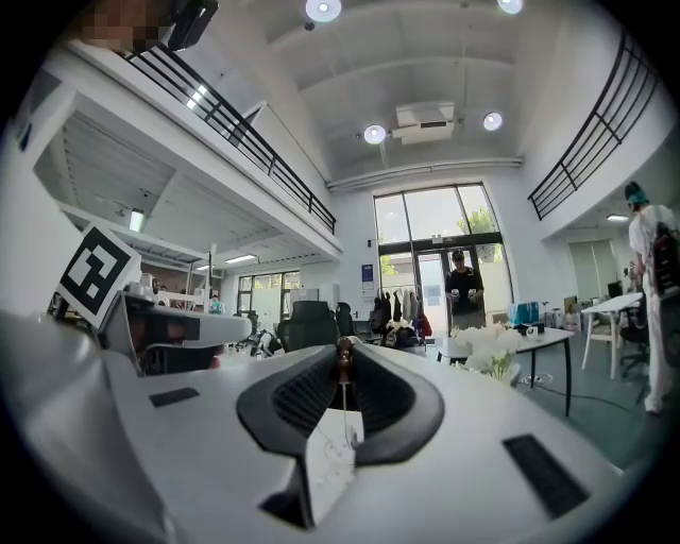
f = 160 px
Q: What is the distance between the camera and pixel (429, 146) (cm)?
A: Approx. 386.1 centimetres.
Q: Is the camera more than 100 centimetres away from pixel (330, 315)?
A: Yes.
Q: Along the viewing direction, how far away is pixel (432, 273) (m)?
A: Approx. 3.842 metres.
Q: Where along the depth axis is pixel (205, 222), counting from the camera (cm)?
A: Approx. 249.4 centimetres.
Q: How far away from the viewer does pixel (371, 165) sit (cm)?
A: Approx. 463.5 centimetres.
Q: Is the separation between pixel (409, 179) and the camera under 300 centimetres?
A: No.
